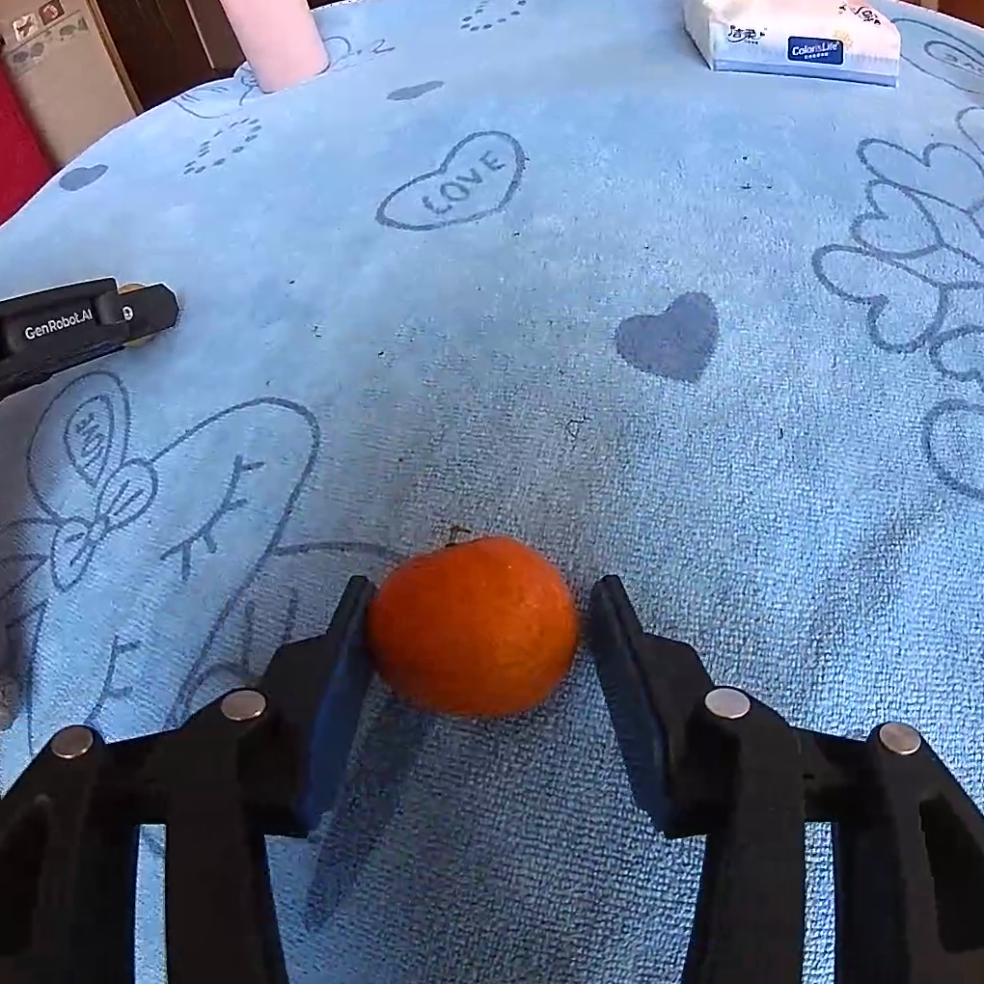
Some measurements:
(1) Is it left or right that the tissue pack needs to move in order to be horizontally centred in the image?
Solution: left
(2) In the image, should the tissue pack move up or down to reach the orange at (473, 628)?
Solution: down
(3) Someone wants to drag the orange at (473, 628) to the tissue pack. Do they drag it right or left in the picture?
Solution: right
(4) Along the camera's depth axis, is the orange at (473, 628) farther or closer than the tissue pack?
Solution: closer
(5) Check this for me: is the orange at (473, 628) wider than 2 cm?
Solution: Yes.
